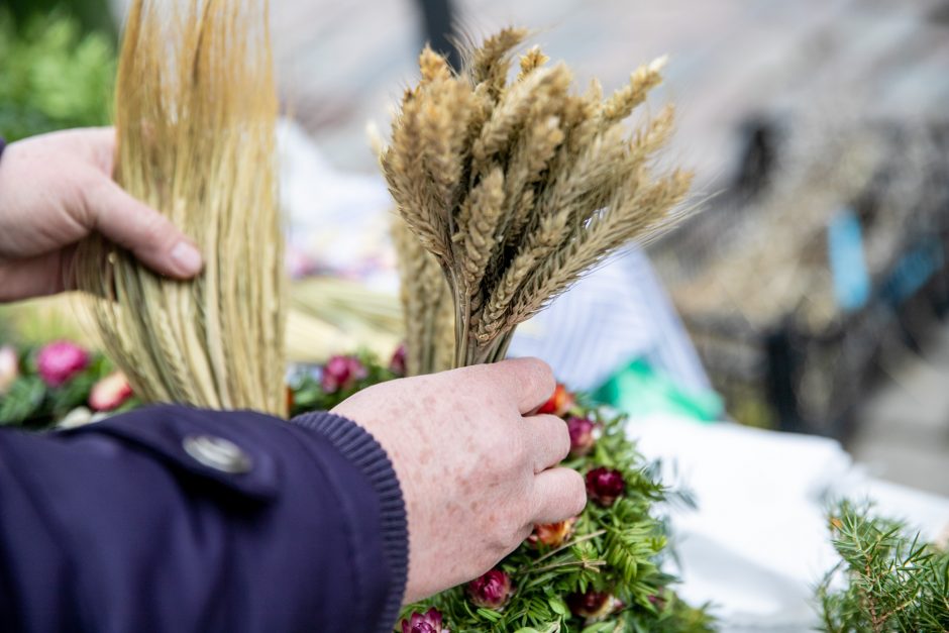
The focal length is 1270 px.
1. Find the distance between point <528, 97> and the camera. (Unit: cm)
38.4
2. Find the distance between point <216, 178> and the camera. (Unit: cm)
57.4
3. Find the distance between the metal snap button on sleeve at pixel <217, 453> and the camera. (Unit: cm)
38.5
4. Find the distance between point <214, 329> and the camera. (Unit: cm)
56.3
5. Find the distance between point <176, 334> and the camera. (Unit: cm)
56.1
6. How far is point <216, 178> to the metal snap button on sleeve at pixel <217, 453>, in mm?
219
